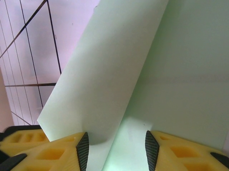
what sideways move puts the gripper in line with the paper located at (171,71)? right by 2.9 cm
